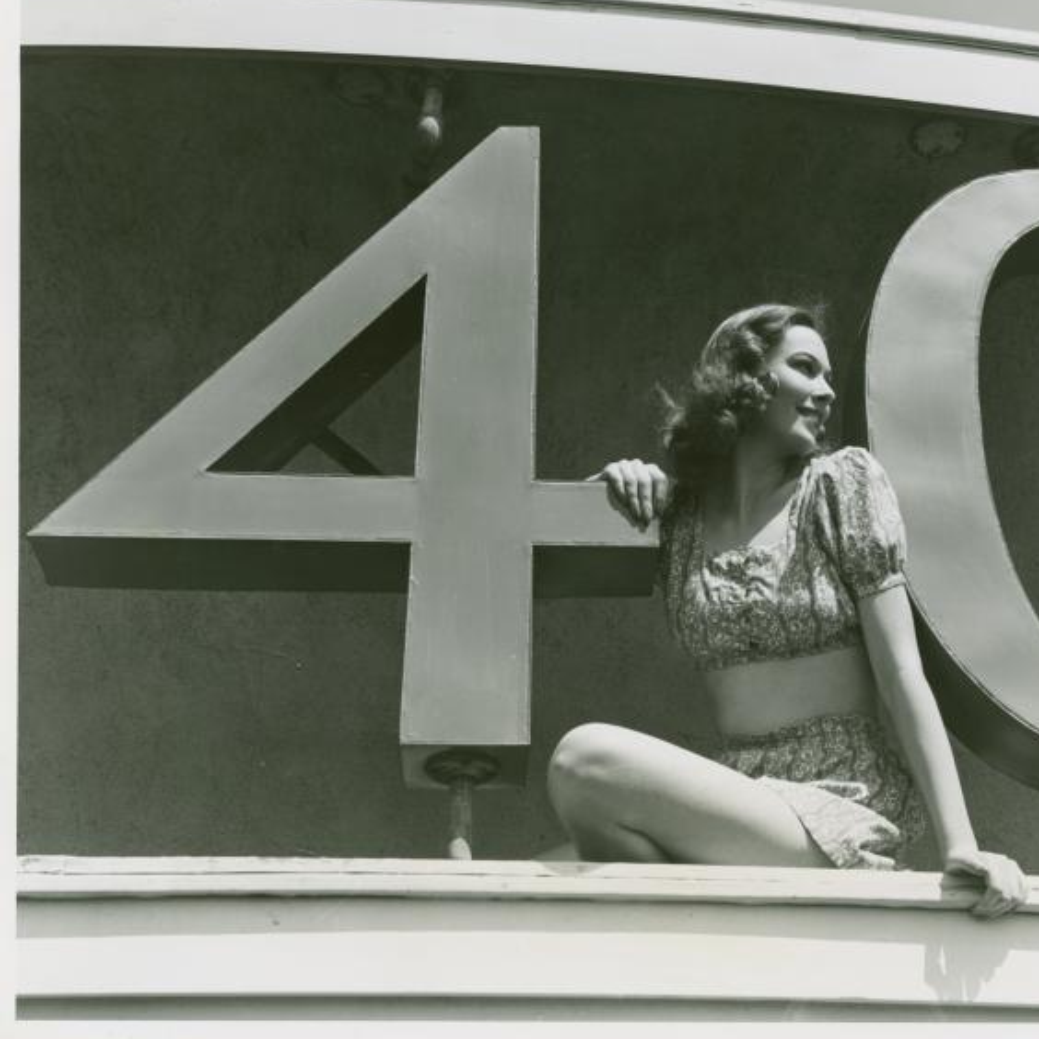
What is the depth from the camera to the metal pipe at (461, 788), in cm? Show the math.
Edges: (479, 749), (449, 858)
Physical size across the line of sight ≈ 23.4 cm
Size in pixels = √((479 − 449)² + (858 − 749)²) = 113 px
Focal length ≈ 2520 px
Distance = focal length × physical size ÷ size in pixels = 2520 × 23.4 ÷ 113 = 521.8 cm
